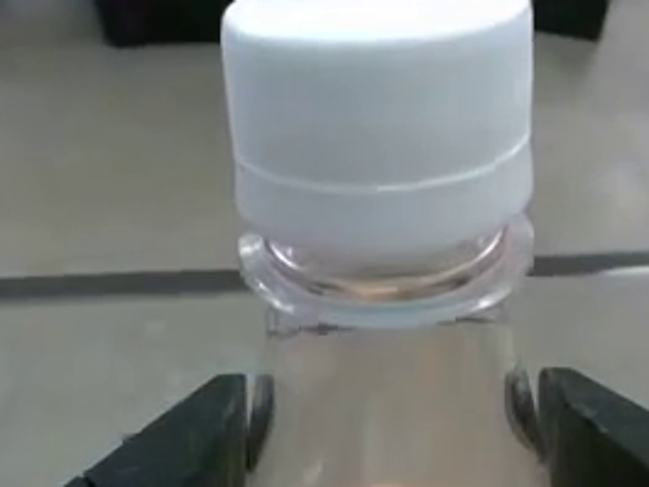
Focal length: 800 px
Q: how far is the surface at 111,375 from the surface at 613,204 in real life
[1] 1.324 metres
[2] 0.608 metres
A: 1
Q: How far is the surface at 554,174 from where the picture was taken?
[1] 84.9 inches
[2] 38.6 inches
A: 1
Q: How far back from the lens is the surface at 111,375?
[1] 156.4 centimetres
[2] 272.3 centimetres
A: 1
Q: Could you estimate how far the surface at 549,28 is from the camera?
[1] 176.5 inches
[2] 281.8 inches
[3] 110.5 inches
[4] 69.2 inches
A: 3
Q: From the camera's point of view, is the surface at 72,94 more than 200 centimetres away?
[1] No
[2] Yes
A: 2
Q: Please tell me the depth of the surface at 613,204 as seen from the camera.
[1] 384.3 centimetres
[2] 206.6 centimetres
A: 2
